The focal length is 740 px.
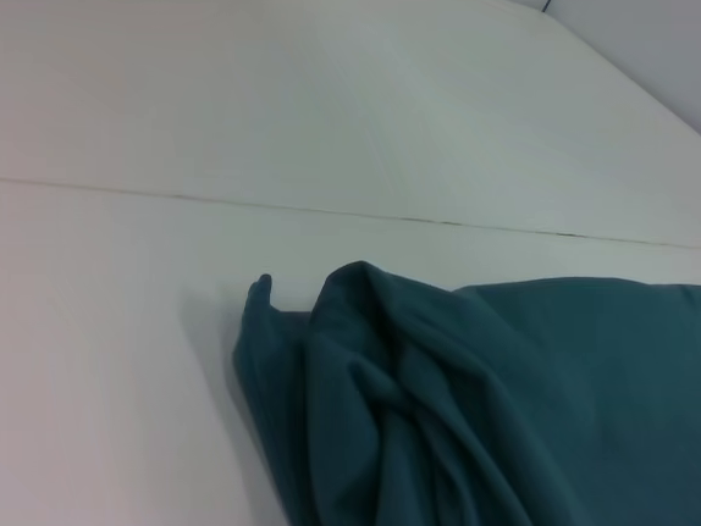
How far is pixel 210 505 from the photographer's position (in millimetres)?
241

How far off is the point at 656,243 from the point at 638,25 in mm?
565

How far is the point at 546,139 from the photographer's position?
0.681 m

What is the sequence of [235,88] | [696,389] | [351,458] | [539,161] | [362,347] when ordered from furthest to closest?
[539,161], [235,88], [696,389], [362,347], [351,458]

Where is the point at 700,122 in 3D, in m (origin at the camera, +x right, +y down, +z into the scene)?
(0.448, -0.180, 0.962)

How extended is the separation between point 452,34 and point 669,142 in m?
0.278

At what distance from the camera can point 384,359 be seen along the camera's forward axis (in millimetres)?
294

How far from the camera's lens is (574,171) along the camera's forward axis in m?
0.642

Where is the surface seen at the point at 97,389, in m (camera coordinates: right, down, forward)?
(-0.087, 0.044, 0.258)

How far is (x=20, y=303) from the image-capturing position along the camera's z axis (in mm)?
274

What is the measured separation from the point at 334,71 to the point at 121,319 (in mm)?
358

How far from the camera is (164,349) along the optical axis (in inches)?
11.22

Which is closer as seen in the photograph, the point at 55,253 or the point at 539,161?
the point at 55,253

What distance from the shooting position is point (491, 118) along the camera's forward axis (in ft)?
2.165

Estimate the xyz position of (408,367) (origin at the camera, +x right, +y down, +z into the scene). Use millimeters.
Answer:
(22, 41, 287)

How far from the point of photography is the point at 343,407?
26.6 centimetres

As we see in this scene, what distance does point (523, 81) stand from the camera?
0.804 metres

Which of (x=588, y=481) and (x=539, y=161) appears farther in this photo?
(x=539, y=161)

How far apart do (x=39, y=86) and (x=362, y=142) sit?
20.5 cm

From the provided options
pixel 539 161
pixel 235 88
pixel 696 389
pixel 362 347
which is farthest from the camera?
pixel 539 161

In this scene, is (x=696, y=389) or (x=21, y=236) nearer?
(x=21, y=236)

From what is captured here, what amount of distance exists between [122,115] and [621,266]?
0.345 meters

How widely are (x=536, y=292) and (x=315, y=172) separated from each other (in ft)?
0.488
